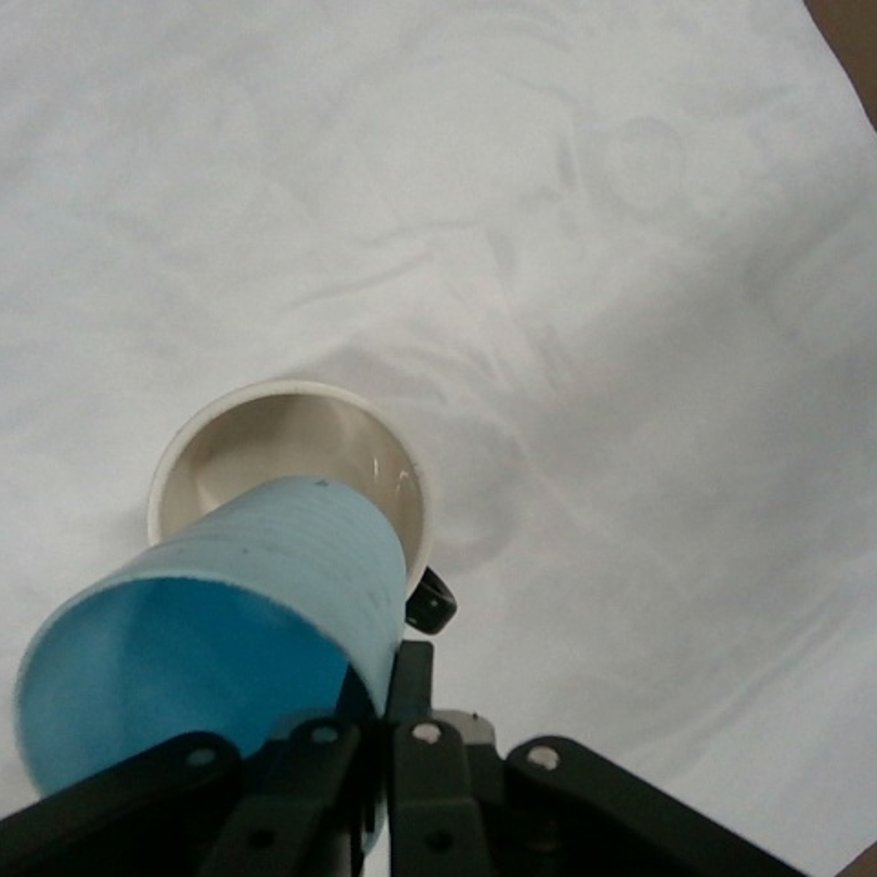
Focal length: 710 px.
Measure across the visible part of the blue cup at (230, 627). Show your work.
Actual size: about 8.7 cm
Edges: (18, 694), (406, 572)
Apparent size = sqrt((406 - 18)^2 + (694 - 572)^2) = 407 px
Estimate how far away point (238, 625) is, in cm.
20.4
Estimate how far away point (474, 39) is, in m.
0.31
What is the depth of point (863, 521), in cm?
36.3
